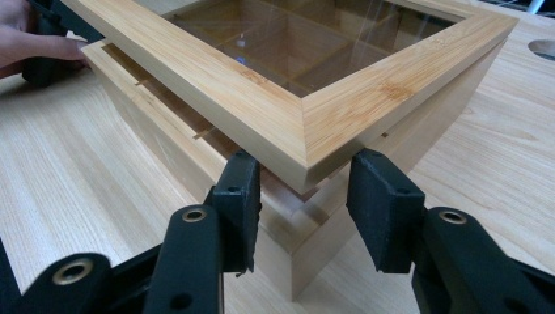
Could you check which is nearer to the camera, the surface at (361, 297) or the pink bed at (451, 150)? Not found
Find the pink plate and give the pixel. Can't see any pink plate
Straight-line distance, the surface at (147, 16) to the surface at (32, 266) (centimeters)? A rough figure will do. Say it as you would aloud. Eighteen centimetres
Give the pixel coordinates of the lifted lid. (262, 98)
